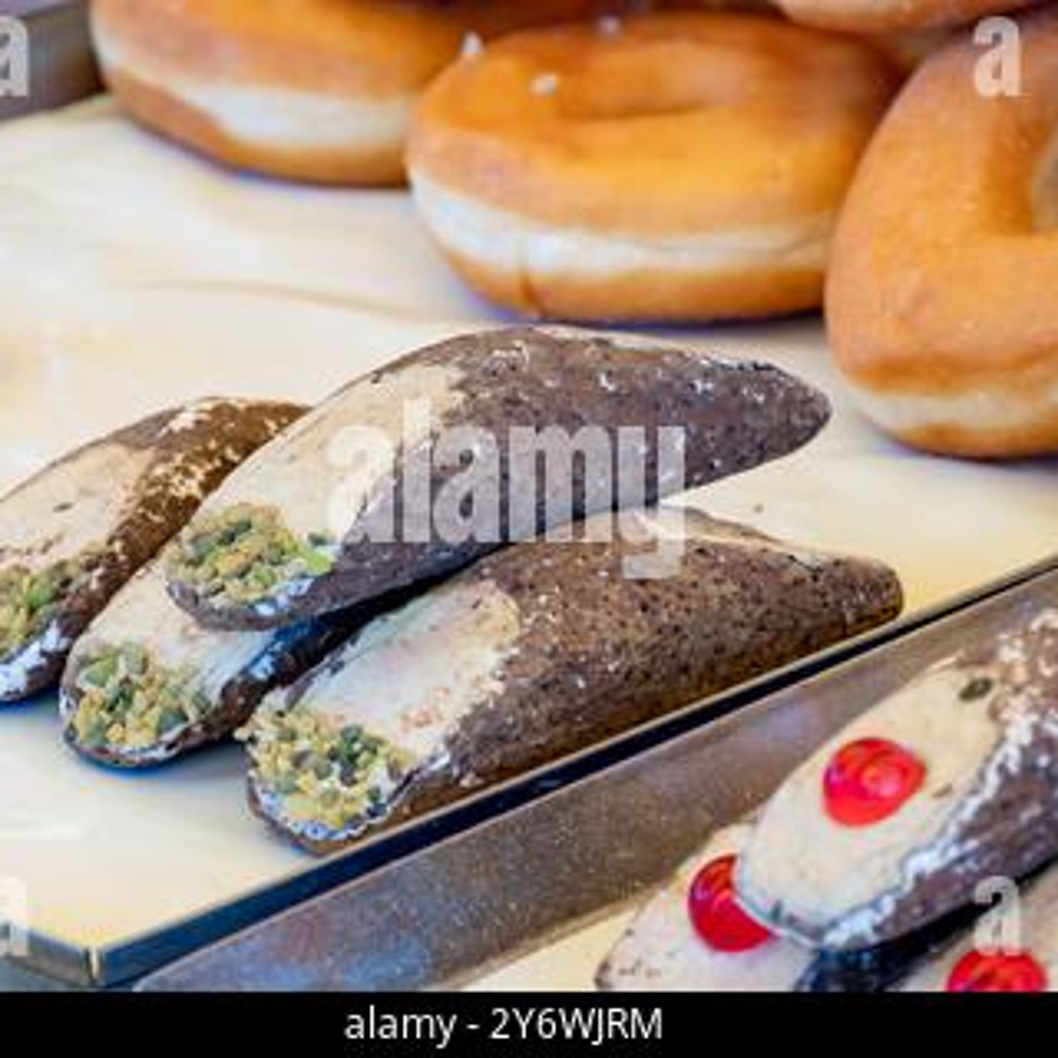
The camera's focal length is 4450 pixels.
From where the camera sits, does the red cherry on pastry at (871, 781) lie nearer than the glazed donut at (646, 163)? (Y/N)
Y
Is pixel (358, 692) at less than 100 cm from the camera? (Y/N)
Y
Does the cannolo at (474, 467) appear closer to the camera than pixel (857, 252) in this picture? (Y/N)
Y
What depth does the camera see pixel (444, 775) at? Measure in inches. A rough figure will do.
around 32 in
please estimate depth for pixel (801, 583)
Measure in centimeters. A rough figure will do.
around 87 cm
